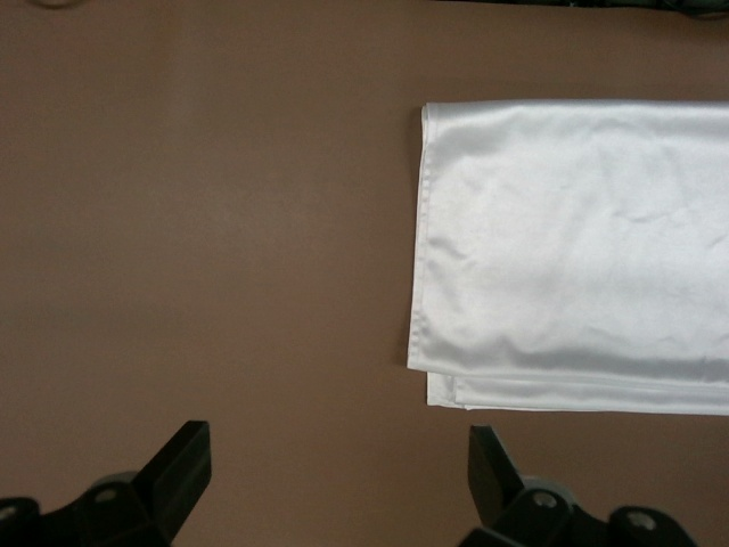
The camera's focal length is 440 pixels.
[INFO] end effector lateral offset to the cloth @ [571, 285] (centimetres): 24.7 to the right
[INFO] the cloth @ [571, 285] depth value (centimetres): 51.3
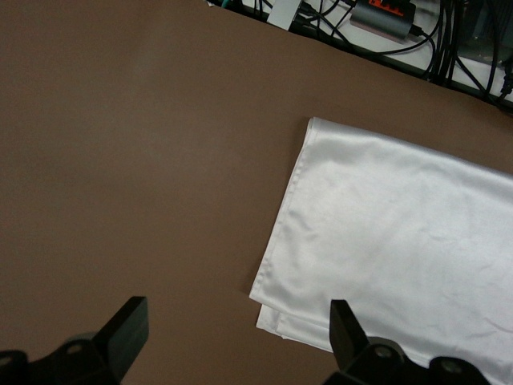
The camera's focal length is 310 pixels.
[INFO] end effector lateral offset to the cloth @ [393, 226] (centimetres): 22.7 to the right
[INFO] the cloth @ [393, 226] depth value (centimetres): 50.1
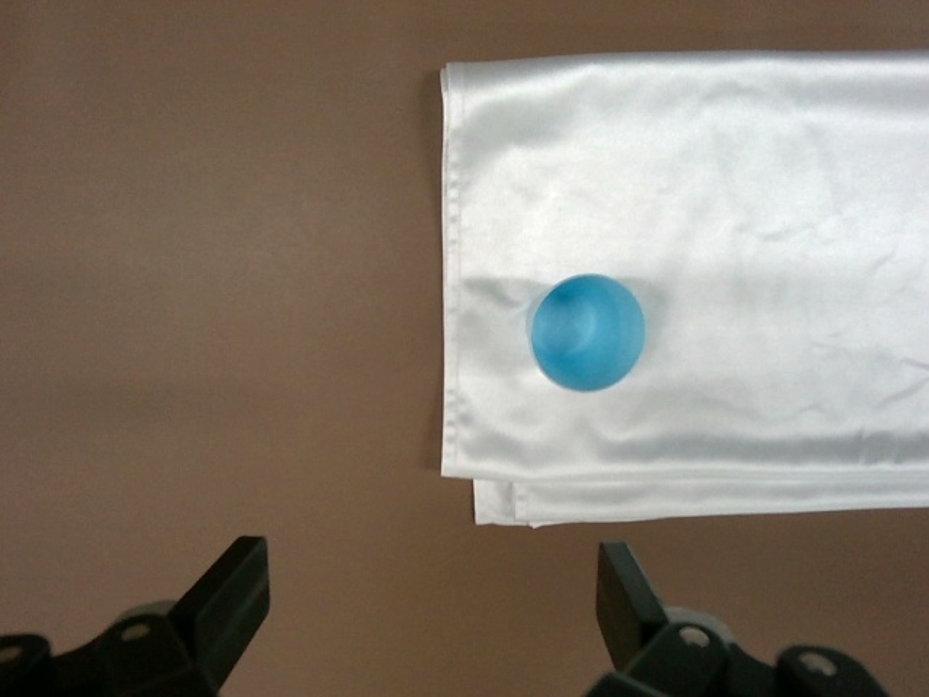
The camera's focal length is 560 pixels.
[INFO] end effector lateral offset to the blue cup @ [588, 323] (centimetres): 8.7 to the right
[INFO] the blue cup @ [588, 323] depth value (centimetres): 36.5
